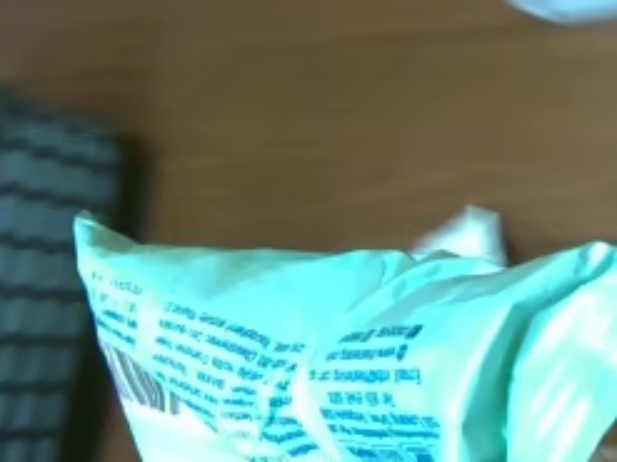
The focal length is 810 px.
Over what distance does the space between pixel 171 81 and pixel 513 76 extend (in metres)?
0.37

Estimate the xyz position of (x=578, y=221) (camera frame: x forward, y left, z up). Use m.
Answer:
(0.407, -0.141, 0.006)

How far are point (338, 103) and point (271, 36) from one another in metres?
0.11

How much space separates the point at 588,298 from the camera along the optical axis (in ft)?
0.27

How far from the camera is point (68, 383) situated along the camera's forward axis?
2.281 ft

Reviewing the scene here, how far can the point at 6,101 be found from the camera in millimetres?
642

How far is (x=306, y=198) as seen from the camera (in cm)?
57.9

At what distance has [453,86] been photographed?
0.49 m

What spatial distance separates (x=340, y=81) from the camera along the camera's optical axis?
572 millimetres

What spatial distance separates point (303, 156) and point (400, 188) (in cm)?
10.2

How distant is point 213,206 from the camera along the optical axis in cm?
66.2

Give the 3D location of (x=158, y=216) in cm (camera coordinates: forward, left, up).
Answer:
(71.8, 12.0, 1.2)

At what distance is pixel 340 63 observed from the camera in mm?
576

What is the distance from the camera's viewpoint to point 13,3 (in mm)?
1038

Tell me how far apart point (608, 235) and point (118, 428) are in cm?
46.7

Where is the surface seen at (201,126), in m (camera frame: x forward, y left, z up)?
(0.696, 0.083, 0.085)

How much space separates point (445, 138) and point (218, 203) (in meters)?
0.23
